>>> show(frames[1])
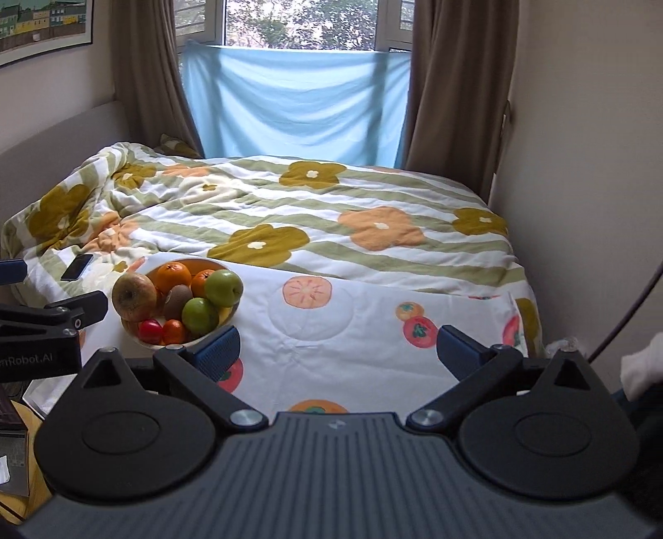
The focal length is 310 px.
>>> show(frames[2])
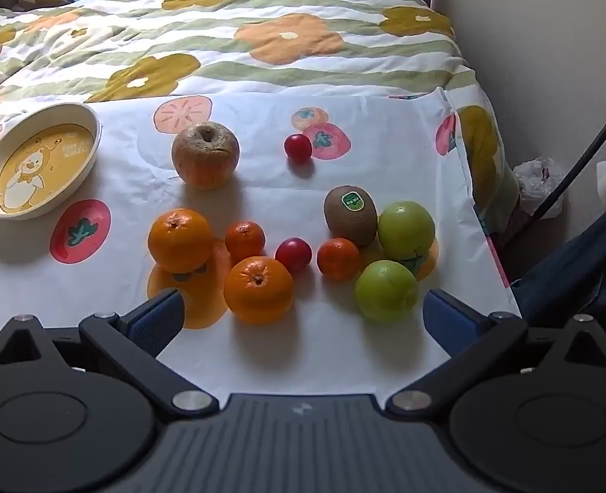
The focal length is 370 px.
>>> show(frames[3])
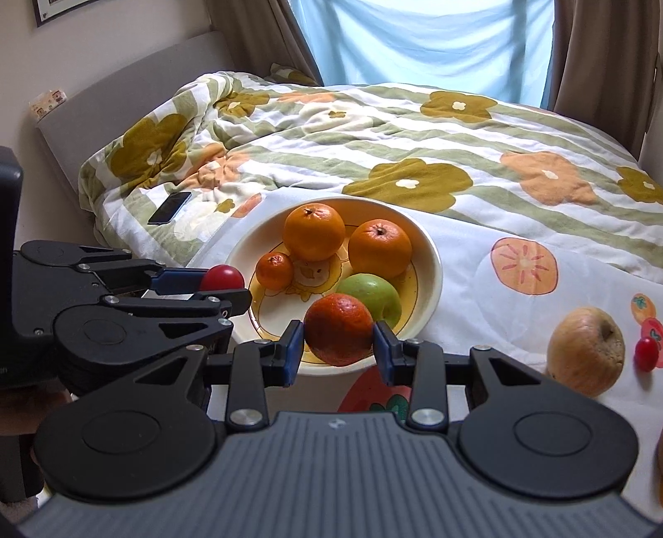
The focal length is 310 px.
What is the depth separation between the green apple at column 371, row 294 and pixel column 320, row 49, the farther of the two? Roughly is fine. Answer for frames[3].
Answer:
116 centimetres, approximately.
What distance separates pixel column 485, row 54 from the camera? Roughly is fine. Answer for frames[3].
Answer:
That's 109 centimetres.
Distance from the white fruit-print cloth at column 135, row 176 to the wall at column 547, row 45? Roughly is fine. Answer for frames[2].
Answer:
About 95 centimetres apart.
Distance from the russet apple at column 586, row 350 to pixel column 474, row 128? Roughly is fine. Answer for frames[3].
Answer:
My estimate is 88 centimetres.
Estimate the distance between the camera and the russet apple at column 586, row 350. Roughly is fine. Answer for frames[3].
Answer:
Approximately 16 centimetres.
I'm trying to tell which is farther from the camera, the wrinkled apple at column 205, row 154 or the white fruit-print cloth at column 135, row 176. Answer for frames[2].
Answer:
The white fruit-print cloth is further away.
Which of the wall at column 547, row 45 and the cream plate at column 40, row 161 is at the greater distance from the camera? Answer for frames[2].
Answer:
The farther one is the wall.
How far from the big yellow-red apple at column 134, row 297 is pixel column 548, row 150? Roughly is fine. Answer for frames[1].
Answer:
My estimate is 132 centimetres.
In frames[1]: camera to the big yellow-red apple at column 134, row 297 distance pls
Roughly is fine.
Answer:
The depth is 36 centimetres.
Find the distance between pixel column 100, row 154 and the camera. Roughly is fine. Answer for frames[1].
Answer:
Maybe 92 centimetres.
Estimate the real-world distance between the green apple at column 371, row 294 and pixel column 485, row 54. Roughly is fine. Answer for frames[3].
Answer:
Around 146 centimetres, point to point.
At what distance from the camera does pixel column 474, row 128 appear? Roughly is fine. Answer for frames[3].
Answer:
85 centimetres, roughly.
